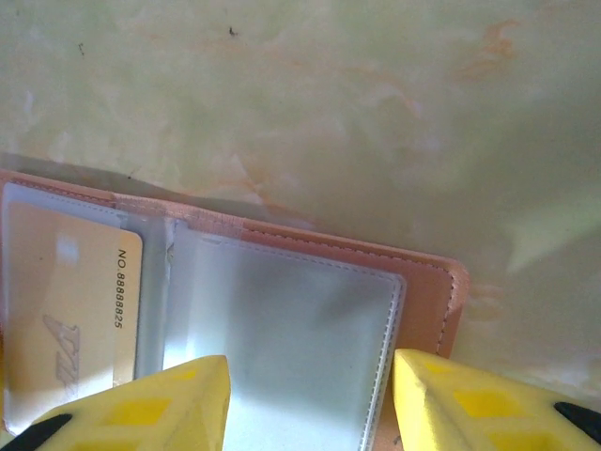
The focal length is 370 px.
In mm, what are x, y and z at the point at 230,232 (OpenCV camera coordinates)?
(-21, 2, 104)

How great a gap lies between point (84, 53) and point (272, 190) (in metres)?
0.077

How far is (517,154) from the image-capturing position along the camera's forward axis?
82mm

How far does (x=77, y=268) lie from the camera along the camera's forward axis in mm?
115

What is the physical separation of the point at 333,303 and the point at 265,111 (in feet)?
0.179

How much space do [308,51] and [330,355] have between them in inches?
3.13

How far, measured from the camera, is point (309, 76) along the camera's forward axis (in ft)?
0.308

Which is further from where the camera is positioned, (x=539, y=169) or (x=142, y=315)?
(x=142, y=315)

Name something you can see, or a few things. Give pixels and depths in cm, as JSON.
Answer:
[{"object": "gold card", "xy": [70, 319], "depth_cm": 11.9}]

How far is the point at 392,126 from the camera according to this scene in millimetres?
89

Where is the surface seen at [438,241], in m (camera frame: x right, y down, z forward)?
(0.033, 0.004, 0.090)

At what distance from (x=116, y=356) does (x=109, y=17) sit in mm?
105

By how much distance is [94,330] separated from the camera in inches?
4.59

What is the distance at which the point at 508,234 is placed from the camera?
0.085 meters

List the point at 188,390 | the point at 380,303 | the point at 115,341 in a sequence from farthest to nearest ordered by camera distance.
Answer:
the point at 115,341
the point at 380,303
the point at 188,390

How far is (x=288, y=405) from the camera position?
0.102 metres

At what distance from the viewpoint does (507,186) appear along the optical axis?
0.274ft

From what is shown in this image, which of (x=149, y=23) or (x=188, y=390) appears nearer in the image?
(x=188, y=390)
